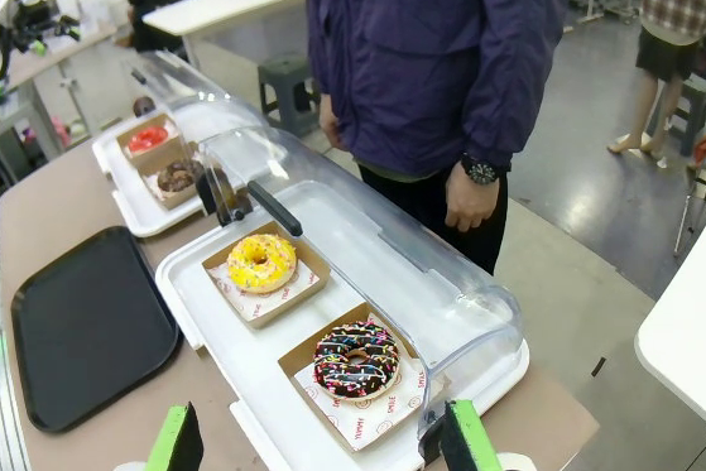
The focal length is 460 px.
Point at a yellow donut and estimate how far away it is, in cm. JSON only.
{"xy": [262, 262], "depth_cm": 62.8}
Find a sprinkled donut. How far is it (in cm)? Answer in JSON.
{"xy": [356, 363], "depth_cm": 48.4}
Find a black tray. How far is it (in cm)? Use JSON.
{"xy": [95, 328], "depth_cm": 60.5}
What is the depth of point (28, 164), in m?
2.42
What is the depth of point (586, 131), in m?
2.29
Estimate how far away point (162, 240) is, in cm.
71.8
